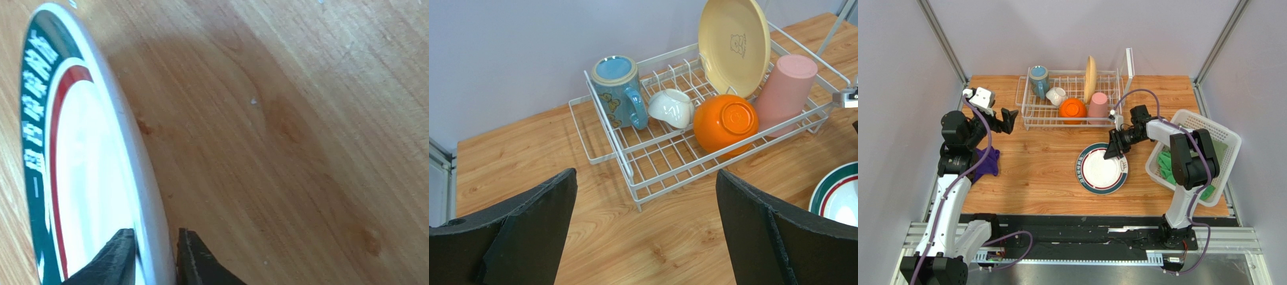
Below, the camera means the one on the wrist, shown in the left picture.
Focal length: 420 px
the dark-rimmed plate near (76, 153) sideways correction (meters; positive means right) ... -0.038
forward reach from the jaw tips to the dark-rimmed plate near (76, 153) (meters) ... 0.064
